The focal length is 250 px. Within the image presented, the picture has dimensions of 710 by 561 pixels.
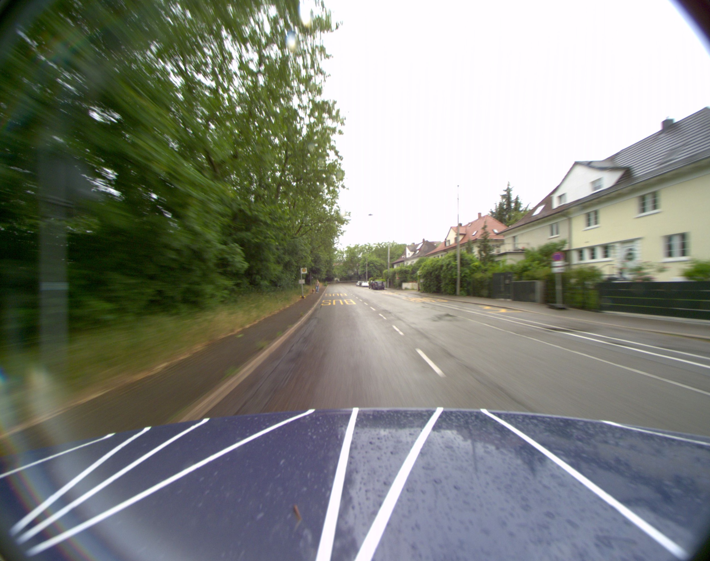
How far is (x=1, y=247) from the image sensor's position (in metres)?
4.36

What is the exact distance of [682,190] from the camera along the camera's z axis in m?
13.8

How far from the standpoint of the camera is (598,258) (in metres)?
18.7

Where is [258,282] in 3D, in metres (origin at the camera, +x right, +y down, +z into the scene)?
(-5.68, -0.08, 14.50)

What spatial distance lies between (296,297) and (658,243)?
22.9 m

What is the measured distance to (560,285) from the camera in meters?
11.5

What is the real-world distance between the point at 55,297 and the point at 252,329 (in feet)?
14.4

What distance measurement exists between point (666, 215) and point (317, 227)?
2902cm

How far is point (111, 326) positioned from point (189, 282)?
2015 mm

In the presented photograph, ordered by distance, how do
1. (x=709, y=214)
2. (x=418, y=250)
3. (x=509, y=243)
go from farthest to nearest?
1. (x=418, y=250)
2. (x=509, y=243)
3. (x=709, y=214)

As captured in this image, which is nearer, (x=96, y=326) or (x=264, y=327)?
(x=96, y=326)

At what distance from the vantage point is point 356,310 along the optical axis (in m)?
13.9

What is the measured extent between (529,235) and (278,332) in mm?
28414

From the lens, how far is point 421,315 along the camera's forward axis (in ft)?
37.7

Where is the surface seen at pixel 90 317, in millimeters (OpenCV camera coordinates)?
(-4724, 599, 4427)

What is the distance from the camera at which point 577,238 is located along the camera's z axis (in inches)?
807

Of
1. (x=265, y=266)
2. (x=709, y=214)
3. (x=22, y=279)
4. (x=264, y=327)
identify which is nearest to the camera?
(x=22, y=279)

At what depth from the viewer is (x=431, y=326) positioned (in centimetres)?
890

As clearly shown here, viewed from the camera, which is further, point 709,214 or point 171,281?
point 709,214

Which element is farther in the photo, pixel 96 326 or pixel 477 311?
pixel 477 311

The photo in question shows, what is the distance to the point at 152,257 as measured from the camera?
5.65 m

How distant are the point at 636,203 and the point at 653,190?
1.12m

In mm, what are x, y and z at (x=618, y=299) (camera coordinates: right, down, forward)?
(10023, 605, 9525)
